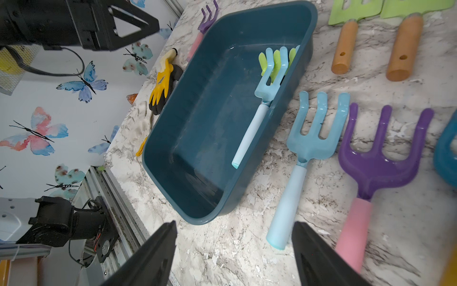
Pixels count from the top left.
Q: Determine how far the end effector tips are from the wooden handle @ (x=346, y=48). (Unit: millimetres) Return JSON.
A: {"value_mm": 278}
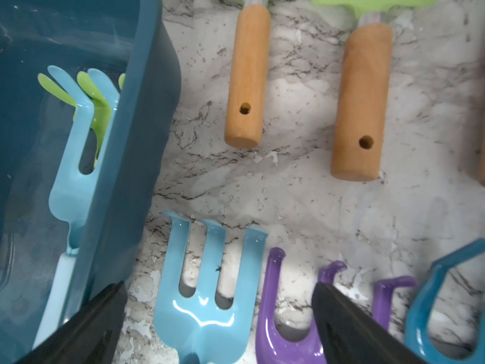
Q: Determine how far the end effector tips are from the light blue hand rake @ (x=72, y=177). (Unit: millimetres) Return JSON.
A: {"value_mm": 112}
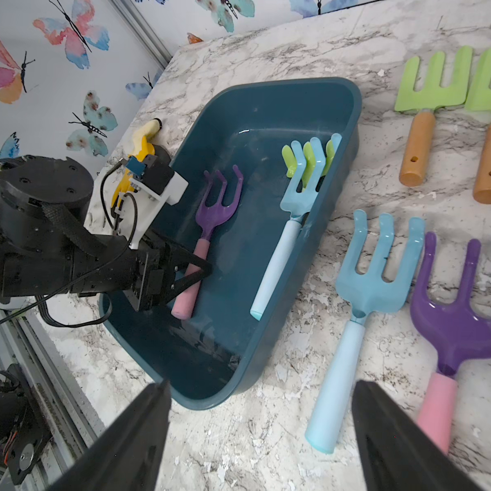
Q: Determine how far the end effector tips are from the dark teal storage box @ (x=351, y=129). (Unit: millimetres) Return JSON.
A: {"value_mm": 252}
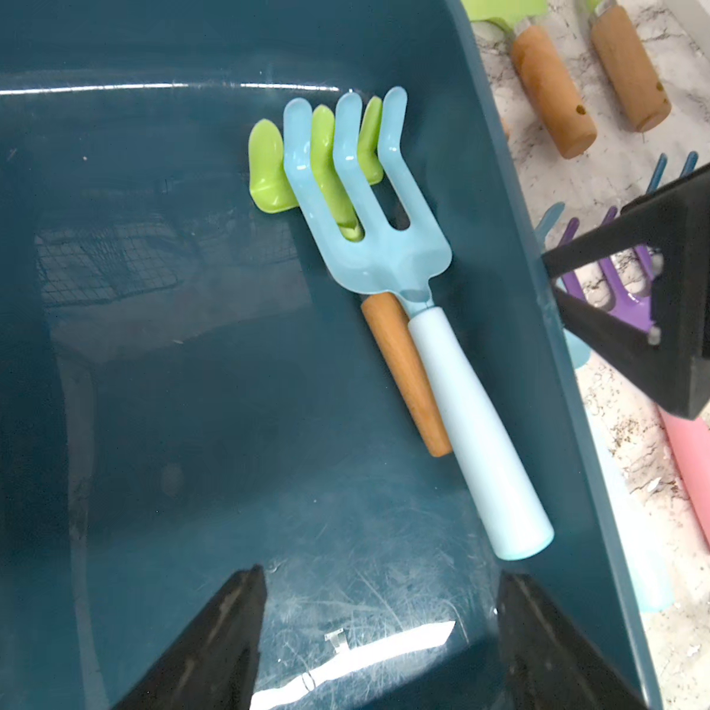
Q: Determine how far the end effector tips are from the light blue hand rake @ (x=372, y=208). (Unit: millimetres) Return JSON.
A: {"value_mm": 154}
